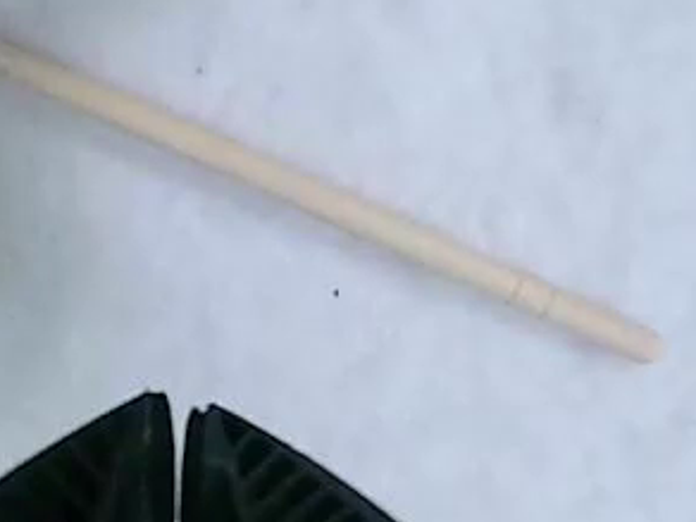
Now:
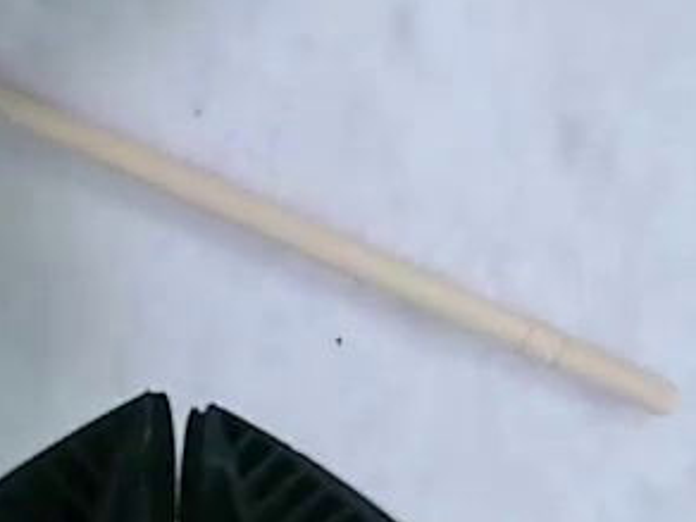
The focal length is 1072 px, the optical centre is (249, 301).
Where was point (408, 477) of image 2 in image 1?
[403, 424]
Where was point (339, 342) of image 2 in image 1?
[336, 293]
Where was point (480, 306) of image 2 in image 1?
[473, 259]
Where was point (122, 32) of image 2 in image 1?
out of view
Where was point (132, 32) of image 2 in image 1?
out of view
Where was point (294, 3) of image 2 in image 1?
out of view
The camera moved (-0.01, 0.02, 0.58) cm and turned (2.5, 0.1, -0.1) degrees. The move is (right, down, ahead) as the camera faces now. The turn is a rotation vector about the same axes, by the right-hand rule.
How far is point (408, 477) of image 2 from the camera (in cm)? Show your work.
In image 1: (403, 424)
Lens distortion: small
Without the rotation = (403, 424) rotated by (-2.5, -0.1, 0.1) degrees = (402, 472)
Shift in x = 402 - 408 = -6 px, too small to triangulate
Depth by eye ≈ 17.1 cm
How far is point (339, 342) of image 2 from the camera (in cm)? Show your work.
In image 1: (336, 293)
Lens distortion: small
Without the rotation = (336, 293) rotated by (-2.5, -0.1, 0.1) degrees = (334, 340)
Shift in x = 334 - 339 = -5 px, too small to triangulate
Depth by eye ≈ 17.0 cm
